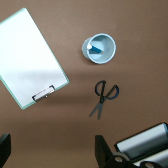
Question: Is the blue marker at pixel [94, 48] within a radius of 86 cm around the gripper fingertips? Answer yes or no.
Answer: yes

